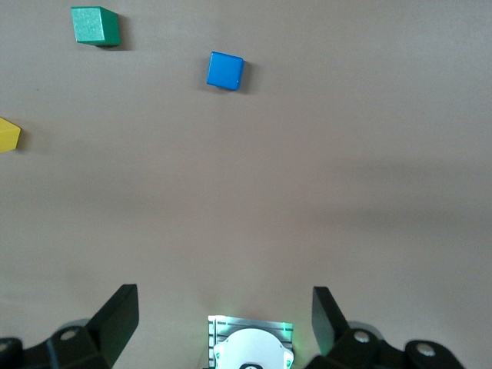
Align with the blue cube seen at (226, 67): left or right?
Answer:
left
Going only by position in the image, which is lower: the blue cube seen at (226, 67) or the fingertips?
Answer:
the fingertips
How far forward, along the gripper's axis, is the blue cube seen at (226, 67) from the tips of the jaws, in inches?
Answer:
12.9
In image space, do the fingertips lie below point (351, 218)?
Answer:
yes
